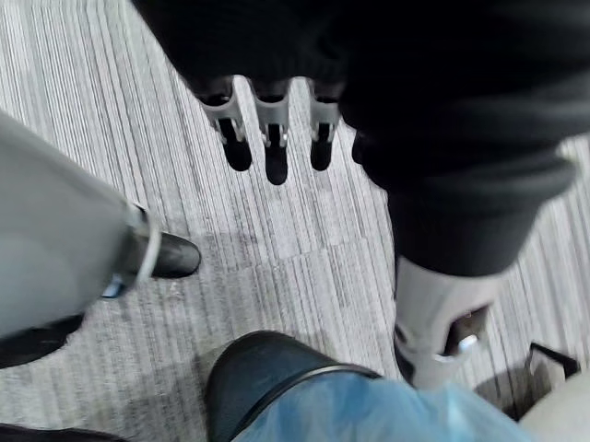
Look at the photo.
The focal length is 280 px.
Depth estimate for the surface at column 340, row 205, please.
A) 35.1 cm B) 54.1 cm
B
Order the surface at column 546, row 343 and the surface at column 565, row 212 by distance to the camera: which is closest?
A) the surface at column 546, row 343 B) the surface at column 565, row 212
A
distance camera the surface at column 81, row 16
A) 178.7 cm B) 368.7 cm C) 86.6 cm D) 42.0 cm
D
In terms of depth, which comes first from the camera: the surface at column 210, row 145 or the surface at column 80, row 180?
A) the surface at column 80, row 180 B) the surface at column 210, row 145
A
